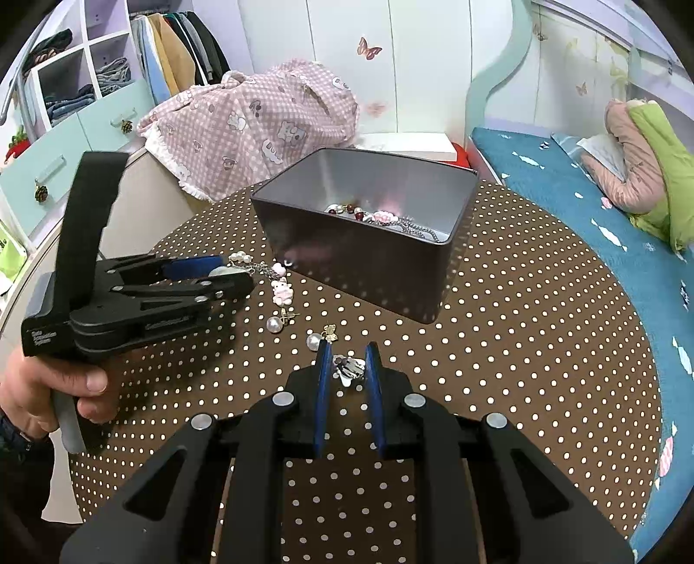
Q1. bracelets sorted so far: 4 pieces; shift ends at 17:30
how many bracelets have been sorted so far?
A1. 4 pieces have been sorted so far.

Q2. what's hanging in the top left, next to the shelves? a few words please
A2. clothes on a rack

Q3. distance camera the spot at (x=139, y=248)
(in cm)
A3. ~73.8 centimeters.

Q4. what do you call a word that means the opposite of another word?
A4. a word with the opposite meaning is called an antonym.

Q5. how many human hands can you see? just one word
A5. one

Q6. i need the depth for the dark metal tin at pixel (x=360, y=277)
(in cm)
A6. ~17.2 centimeters.

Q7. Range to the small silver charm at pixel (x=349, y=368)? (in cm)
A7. ~14.9 centimeters.

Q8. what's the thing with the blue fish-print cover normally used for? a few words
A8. sleeping or resting on

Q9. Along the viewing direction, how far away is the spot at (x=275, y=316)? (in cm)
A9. ~17.9 centimeters.

